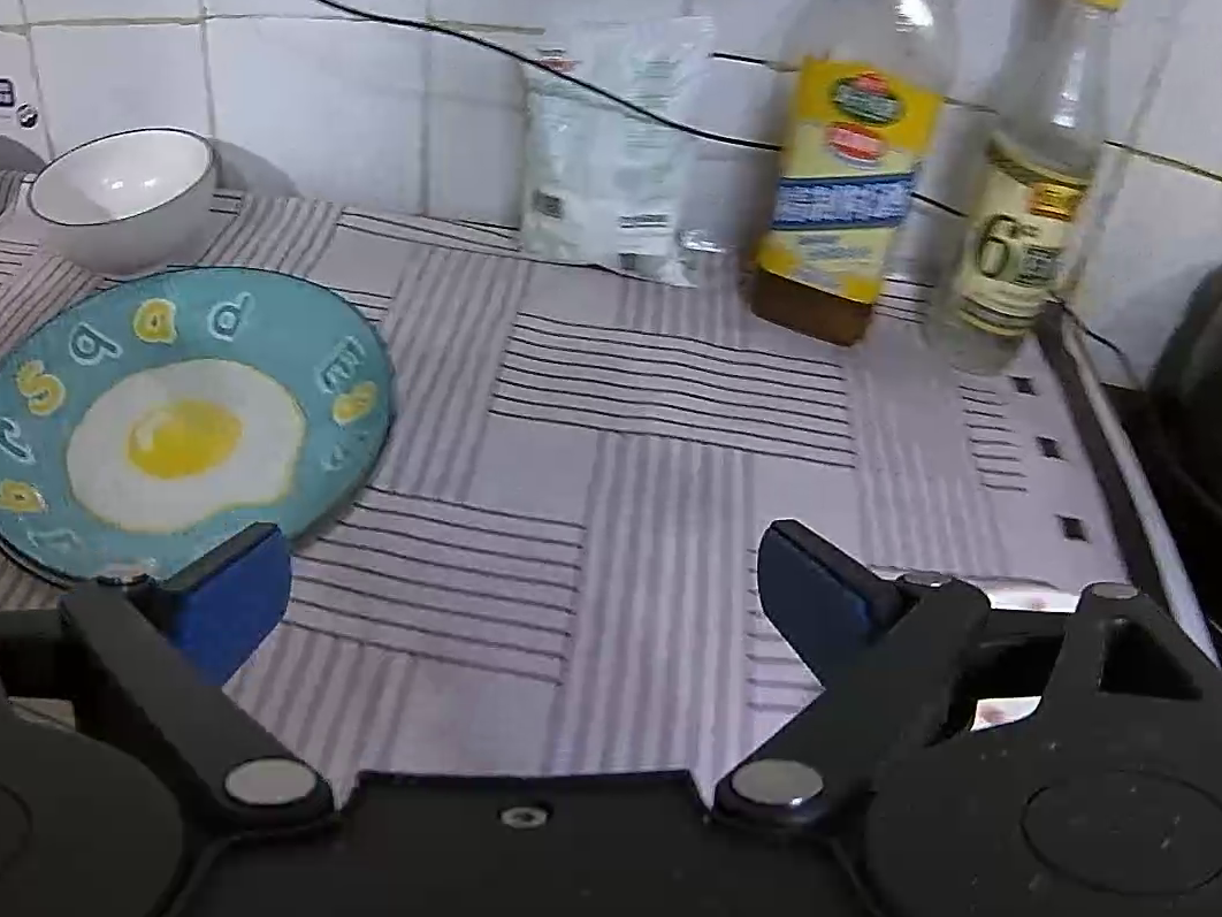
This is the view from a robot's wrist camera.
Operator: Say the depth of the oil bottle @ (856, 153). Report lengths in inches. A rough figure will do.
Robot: 16 in.
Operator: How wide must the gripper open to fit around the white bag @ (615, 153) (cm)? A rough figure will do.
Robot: 9 cm.
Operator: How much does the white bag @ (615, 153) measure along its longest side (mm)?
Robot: 138 mm.
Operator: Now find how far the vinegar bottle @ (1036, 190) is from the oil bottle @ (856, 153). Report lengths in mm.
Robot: 100 mm.
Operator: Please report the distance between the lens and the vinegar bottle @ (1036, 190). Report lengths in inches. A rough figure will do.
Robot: 15 in.
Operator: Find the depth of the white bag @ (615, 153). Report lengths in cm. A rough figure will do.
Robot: 46 cm.
